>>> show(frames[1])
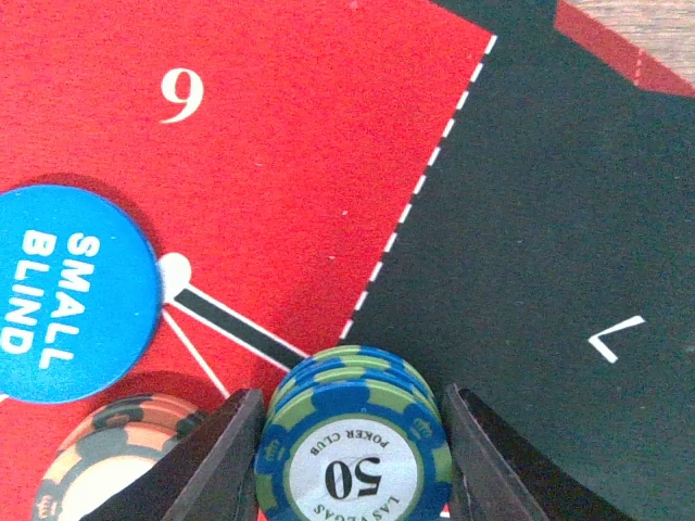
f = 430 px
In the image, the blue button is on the left.
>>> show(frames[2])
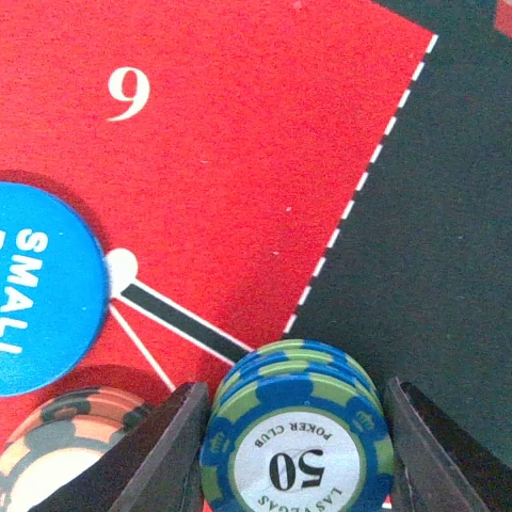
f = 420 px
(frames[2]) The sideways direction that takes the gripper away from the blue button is right.
